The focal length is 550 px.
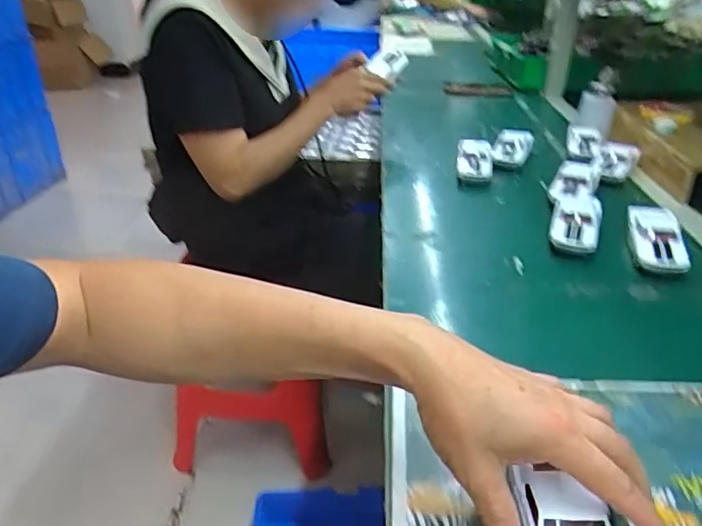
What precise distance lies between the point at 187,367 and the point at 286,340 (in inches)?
2.99

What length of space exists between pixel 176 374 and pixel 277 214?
70.6 centimetres

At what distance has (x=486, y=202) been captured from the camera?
0.836 metres

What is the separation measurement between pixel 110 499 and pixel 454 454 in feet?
3.932

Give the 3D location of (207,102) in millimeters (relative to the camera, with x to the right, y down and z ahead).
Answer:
(-264, -295, 1007)

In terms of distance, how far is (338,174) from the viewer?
133.1 cm

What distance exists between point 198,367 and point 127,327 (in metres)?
0.052

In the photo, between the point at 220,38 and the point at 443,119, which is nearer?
the point at 220,38

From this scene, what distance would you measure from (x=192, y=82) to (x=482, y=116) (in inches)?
29.37

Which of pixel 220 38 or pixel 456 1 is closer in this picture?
pixel 220 38

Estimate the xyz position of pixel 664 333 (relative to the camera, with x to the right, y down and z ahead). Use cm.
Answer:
(31.3, 7.1, 54.7)

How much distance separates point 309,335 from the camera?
337 mm

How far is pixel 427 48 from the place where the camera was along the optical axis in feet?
6.838

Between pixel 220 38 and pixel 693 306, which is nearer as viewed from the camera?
pixel 693 306

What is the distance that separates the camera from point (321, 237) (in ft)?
3.433

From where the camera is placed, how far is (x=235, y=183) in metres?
0.934

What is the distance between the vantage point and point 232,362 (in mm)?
356

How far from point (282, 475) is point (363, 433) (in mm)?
325

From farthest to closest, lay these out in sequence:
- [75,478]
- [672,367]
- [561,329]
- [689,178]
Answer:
[75,478]
[689,178]
[561,329]
[672,367]

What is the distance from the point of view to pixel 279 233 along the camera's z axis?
1063 millimetres

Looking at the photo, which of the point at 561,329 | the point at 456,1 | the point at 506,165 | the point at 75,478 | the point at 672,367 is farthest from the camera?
the point at 456,1

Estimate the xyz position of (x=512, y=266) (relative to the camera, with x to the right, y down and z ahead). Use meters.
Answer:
(0.190, 0.005, 0.647)

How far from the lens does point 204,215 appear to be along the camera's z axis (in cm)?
110.2
